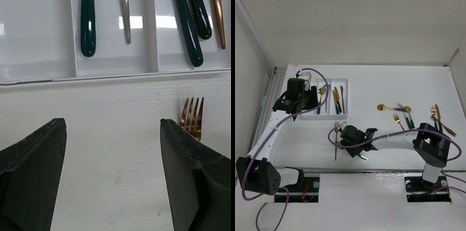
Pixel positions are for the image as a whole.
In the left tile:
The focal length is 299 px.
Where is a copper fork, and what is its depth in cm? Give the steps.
Position in the image: (191, 115)
Edges: (180, 117), (201, 119)
Span in the image = √((201 - 180)² + (119 - 117)²) = 21 px
Real span ≈ 2.5 cm
Depth = focal length × real span / span in the image = 299 × 2.5 / 21 = 35.6 cm
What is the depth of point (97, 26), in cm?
31.3
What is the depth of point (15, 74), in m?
0.307
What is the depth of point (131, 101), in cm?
32.9
